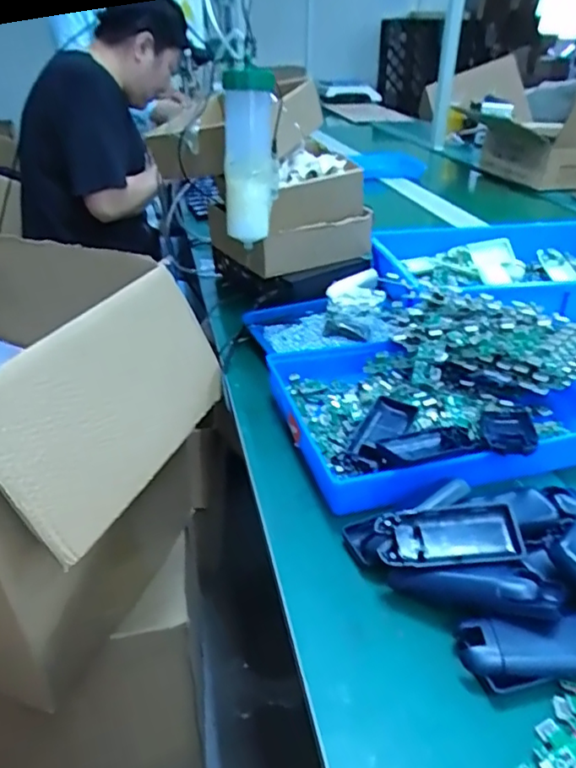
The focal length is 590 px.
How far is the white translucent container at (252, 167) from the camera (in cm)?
72.9
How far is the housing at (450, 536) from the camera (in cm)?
44.9
